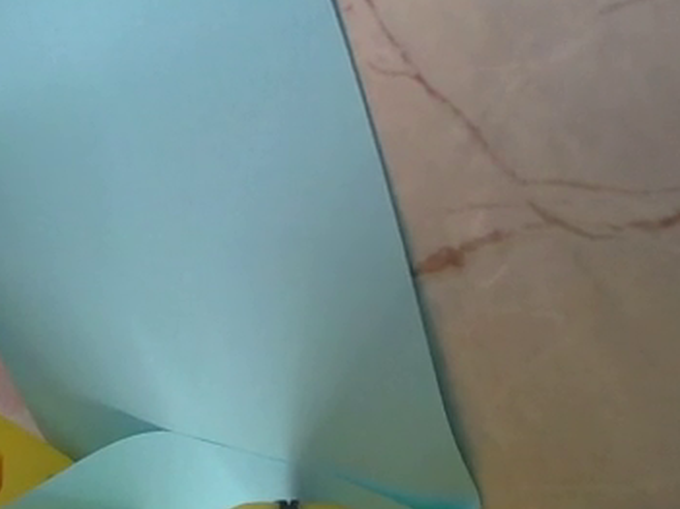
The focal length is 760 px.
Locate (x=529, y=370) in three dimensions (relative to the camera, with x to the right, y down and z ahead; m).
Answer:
(0.015, 0.009, 0.063)

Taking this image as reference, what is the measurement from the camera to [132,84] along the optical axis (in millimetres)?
83

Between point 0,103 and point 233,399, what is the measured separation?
0.173 ft

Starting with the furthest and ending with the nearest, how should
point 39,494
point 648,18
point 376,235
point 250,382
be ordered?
point 39,494 > point 250,382 > point 376,235 > point 648,18

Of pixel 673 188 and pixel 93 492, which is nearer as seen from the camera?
pixel 673 188

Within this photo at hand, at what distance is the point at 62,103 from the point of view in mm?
93

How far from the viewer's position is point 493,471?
2.75 inches

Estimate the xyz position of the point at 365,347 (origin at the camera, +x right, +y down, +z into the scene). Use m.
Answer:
(0.002, 0.009, 0.074)

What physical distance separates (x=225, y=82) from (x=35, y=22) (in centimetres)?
3.3

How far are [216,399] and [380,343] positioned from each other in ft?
0.108

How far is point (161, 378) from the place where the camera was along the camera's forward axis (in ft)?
0.344

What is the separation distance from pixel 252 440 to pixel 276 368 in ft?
0.047

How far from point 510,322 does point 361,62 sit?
0.95 inches

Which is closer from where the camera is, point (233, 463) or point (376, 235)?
point (376, 235)

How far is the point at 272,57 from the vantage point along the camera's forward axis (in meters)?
0.068

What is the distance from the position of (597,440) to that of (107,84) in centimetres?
6.3

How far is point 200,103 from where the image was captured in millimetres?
77

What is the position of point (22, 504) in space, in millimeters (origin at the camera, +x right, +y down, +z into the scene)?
(-51, 40, 117)

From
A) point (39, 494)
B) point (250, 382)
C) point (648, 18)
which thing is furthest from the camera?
point (39, 494)

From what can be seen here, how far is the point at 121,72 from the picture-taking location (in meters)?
0.083

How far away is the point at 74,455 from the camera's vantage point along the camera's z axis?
138 millimetres

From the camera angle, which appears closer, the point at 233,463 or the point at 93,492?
the point at 233,463

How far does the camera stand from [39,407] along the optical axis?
141mm
